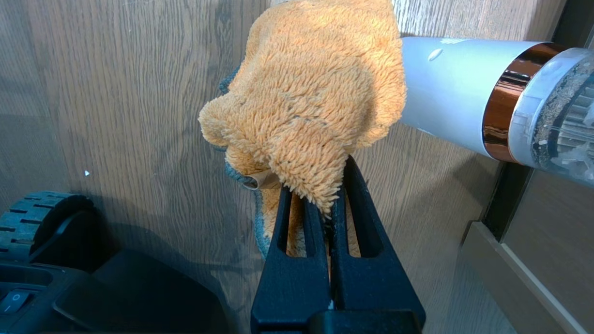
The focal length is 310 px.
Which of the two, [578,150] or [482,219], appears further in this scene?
[482,219]

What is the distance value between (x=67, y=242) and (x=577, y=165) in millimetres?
506

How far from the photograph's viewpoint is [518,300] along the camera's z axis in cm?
36.2

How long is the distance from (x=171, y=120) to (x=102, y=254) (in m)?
0.257

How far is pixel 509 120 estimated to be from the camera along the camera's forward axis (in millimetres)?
174

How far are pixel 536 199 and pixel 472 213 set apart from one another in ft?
0.365

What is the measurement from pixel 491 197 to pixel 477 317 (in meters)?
0.261

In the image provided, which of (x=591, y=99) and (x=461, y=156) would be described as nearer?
(x=591, y=99)

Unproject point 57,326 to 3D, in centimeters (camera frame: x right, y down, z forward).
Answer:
(-21.6, 14.4, 27.1)

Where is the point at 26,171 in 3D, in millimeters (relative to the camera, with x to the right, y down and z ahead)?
(-401, 6, 446)

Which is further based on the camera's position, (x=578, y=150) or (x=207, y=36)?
(x=207, y=36)

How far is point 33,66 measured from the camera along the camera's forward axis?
1.269 ft

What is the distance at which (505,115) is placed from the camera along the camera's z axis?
175 millimetres

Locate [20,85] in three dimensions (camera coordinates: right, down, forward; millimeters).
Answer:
(-364, -107, 396)

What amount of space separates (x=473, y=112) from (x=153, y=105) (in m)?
0.371

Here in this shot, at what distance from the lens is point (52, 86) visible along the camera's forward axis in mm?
396

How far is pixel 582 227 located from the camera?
11.97 inches

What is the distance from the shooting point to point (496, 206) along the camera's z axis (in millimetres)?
436

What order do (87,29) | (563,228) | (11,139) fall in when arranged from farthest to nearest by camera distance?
1. (11,139)
2. (87,29)
3. (563,228)

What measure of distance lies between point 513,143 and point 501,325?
0.569m

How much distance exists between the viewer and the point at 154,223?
1.568ft

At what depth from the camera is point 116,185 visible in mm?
453

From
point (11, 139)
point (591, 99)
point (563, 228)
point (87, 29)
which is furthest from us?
point (11, 139)
